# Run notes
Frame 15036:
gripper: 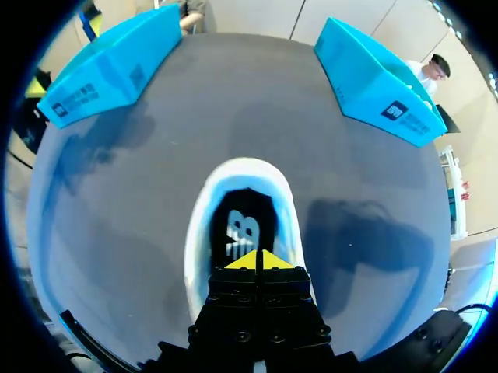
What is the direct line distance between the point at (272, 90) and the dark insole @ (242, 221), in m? 0.248 metres
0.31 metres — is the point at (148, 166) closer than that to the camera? Yes
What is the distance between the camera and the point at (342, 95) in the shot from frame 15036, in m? 0.266 metres
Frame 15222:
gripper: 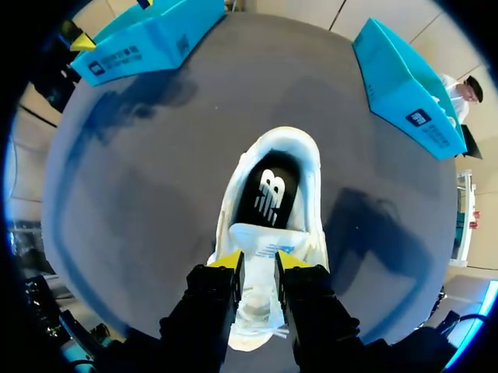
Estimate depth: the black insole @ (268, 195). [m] 0.175 metres
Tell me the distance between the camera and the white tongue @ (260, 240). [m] 0.123 metres
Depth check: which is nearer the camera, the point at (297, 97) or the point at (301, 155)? The point at (301, 155)
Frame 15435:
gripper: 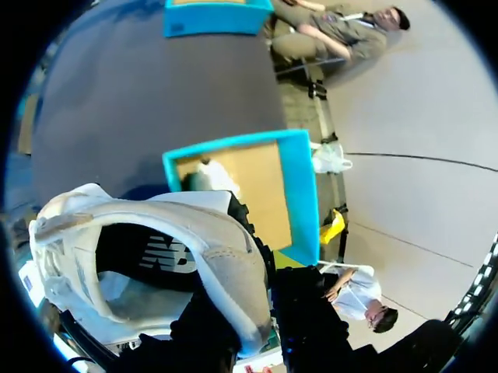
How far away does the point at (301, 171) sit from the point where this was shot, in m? 0.403 metres
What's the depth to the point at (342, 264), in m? 1.203 metres
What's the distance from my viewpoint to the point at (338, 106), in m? 1.306 metres
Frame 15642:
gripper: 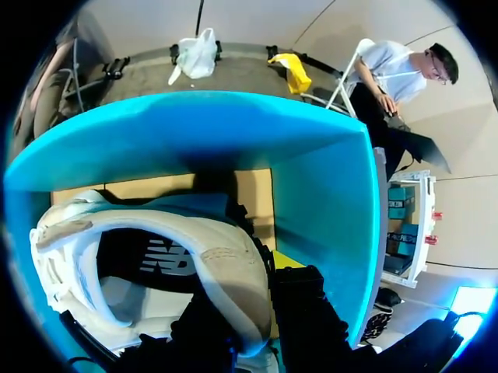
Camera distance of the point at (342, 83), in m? 0.766 metres
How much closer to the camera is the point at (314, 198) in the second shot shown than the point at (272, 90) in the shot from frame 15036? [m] 0.116 metres
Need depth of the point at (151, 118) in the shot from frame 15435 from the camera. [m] 0.318 metres
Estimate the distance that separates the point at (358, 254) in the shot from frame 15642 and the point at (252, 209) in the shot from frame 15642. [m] 0.130 metres
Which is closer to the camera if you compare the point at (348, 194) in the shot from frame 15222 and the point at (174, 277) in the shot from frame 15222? The point at (174, 277) in the shot from frame 15222
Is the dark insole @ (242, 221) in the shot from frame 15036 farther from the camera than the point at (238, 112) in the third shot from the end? No
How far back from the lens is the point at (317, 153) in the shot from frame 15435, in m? 1.482 metres
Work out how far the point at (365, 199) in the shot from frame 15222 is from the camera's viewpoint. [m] 0.241 metres
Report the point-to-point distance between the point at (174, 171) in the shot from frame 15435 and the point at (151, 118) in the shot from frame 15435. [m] 0.176 metres
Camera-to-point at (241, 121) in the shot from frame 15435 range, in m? 0.419 metres
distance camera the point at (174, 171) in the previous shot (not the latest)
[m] 0.296 metres
